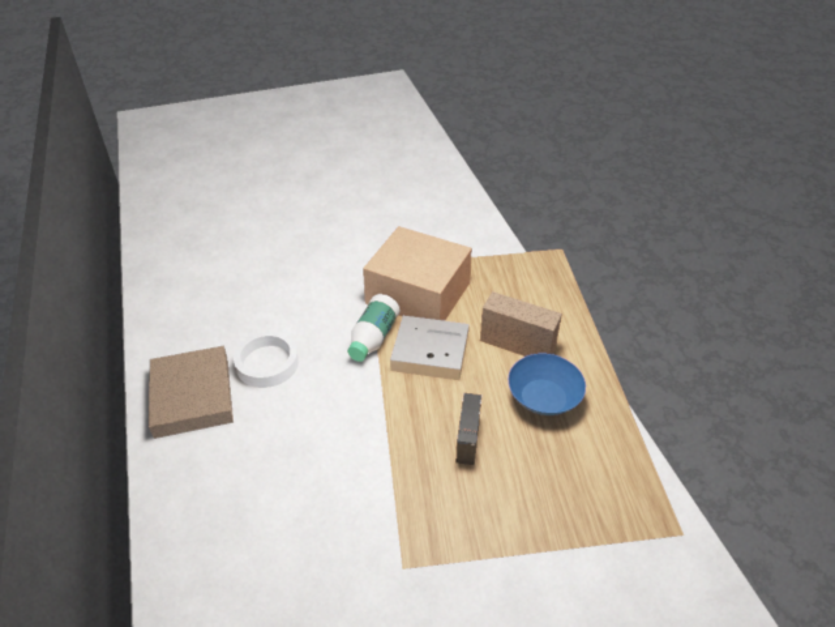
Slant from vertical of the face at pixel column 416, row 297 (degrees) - 0 degrees
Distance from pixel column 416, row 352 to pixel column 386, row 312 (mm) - 84 mm
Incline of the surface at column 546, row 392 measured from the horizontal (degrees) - 0 degrees
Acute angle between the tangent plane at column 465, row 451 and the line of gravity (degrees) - 0 degrees
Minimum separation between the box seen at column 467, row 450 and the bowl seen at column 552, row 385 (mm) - 45 mm
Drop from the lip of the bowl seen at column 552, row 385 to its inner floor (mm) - 32 mm
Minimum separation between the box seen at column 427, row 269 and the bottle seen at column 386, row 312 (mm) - 12 mm
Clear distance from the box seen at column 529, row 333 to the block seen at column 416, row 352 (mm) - 19 mm
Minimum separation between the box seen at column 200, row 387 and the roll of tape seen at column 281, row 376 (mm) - 11 mm
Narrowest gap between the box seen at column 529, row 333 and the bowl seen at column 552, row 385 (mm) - 13 mm
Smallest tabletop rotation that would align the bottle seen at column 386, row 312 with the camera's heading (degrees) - 22 degrees
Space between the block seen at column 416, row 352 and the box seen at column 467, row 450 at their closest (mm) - 64 mm
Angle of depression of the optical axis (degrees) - 44 degrees
